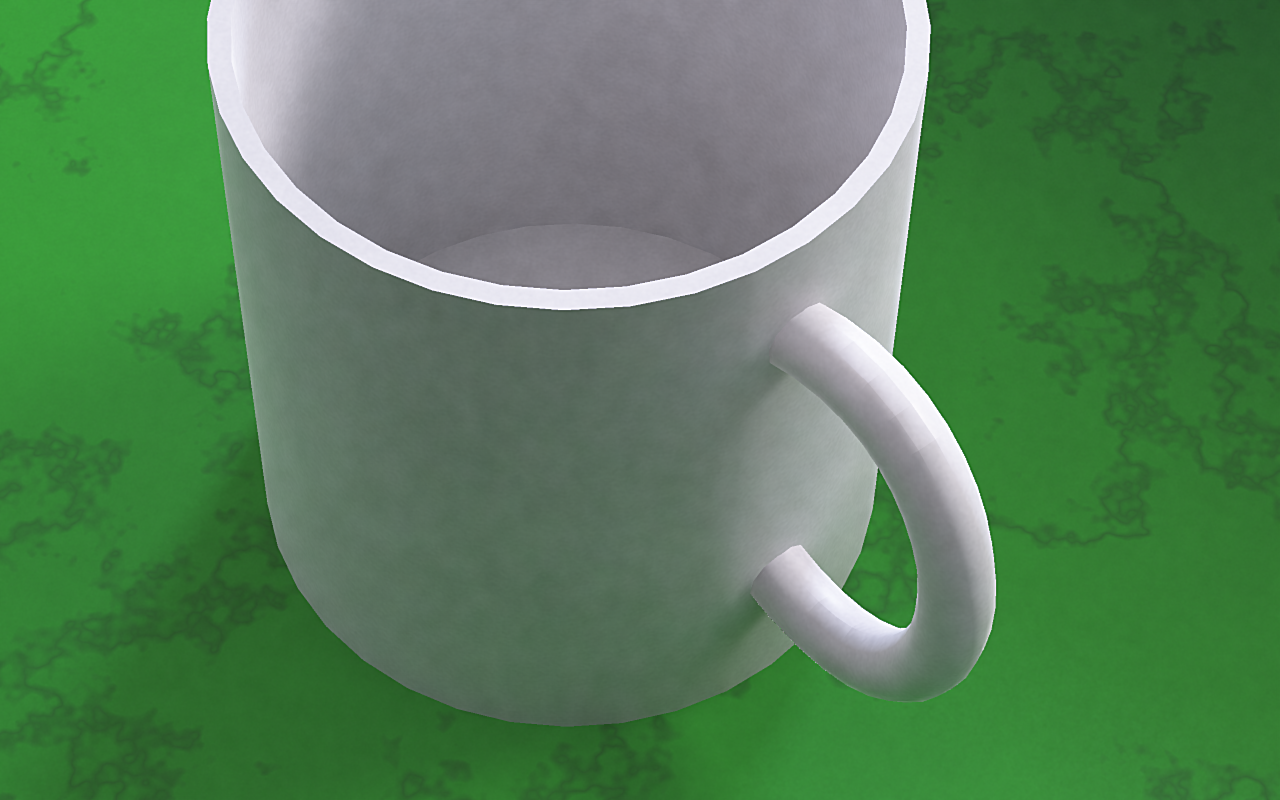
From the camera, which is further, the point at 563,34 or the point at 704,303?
the point at 563,34

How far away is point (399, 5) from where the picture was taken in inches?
18.55

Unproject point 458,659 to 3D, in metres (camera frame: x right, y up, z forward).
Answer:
(-0.025, -0.036, 0.465)

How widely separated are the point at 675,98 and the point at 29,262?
10.7cm

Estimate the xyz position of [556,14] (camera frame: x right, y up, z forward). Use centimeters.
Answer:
(-1.2, 5.6, 48.4)

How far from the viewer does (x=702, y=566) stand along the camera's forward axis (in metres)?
0.448

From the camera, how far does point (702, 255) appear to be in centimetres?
52.0

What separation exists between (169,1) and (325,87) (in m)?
0.095

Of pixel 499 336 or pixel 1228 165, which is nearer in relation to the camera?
pixel 499 336

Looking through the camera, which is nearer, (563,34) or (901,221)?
(901,221)

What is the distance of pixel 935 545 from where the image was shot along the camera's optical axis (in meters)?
0.409

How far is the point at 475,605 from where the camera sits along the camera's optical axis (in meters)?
0.452

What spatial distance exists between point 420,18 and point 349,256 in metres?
0.084

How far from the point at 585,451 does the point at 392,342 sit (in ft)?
0.095

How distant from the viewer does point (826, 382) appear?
40.8cm

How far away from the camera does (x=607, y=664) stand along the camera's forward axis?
462mm

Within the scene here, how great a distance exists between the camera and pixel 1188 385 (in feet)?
1.680

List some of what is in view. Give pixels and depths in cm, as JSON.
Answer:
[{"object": "mug", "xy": [594, 419], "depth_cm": 41.4}]
